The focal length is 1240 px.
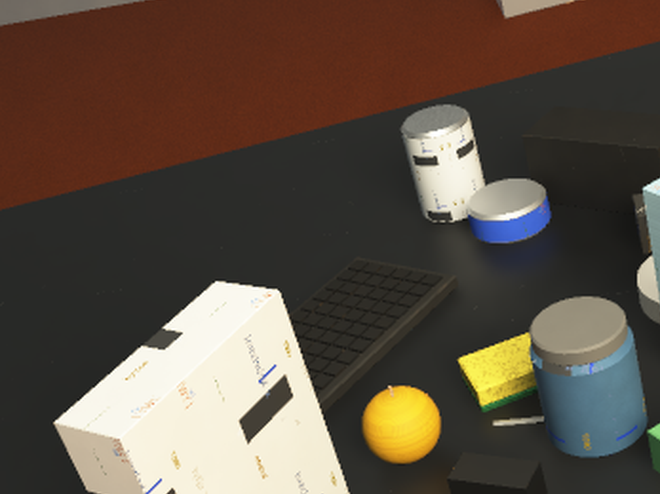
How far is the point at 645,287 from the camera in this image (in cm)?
108.8

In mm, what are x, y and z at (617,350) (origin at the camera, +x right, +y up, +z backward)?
(214, -77, -910)

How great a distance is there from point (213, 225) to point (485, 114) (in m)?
0.367

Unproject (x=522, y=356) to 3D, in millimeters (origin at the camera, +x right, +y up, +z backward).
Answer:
(163, -93, -1049)

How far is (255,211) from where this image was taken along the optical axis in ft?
4.885

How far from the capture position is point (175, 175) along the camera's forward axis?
64.73 inches

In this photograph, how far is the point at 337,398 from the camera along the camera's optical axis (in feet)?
3.635

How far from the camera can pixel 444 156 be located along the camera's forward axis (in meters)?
1.294

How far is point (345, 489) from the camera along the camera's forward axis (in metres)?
0.972

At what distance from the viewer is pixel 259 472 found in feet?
2.913

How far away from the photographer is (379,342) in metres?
1.147

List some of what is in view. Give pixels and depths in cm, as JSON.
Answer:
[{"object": "box", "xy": [210, 466], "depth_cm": 84.6}, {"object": "can", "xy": [442, 162], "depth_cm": 129.7}]
